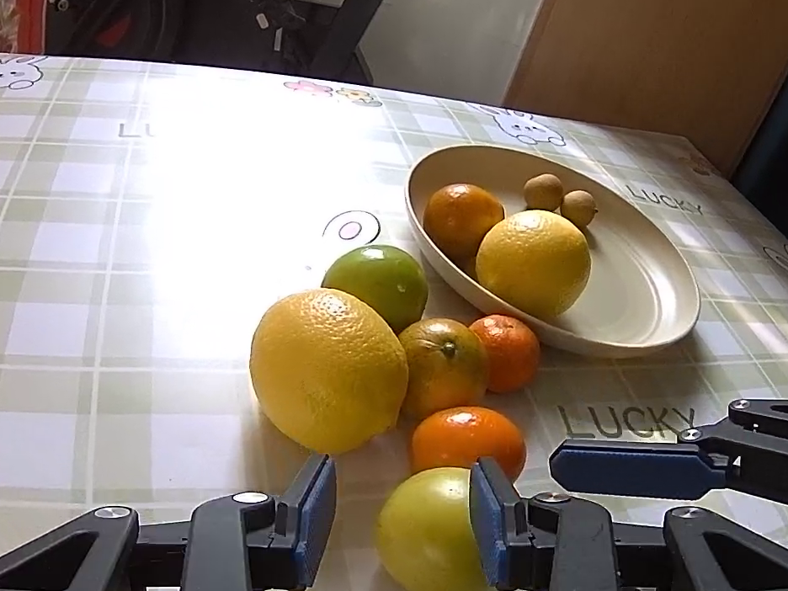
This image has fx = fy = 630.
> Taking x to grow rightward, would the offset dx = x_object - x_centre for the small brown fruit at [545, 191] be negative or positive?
positive
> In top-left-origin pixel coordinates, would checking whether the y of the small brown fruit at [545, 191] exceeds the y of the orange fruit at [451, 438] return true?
no
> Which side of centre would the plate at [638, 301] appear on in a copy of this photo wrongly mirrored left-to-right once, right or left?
left
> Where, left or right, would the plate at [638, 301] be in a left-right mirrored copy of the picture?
left
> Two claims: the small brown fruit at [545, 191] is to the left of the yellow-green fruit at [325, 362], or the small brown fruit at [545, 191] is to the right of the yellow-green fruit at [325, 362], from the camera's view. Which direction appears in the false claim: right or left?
left
